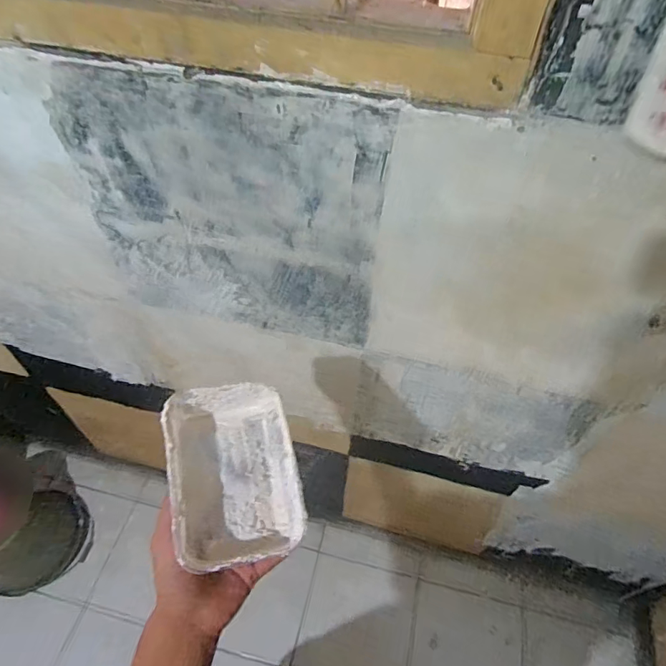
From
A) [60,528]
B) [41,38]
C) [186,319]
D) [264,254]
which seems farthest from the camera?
[60,528]

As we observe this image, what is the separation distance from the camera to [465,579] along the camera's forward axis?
4.490 feet

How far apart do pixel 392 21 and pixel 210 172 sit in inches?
10.33

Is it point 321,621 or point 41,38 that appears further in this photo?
point 321,621

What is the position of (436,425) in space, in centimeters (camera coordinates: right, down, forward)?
(19.3, 17.3, 87.8)

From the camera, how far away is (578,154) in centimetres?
43.6

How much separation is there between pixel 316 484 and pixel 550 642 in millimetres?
801

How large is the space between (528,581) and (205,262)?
1.249 meters

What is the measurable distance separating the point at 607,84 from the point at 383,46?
0.189m

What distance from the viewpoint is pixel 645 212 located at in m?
0.459

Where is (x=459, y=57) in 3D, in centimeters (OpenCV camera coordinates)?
(10.9, -23.7, 40.5)

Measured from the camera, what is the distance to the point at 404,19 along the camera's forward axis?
410mm

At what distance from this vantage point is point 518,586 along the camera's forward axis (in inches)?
52.22

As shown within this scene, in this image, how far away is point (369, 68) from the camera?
427 millimetres

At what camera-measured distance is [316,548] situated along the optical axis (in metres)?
1.417

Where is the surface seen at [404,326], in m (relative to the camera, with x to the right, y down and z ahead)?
(0.105, -0.010, 0.691)

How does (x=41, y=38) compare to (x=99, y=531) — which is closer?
(x=41, y=38)

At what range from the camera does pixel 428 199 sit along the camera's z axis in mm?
508

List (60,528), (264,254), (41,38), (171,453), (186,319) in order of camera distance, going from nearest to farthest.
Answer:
1. (171,453)
2. (41,38)
3. (264,254)
4. (186,319)
5. (60,528)

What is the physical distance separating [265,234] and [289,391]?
0.382 meters

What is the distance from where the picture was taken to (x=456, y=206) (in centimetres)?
50.7

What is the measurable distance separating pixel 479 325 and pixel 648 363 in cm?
22.1

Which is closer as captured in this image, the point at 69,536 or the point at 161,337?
the point at 161,337
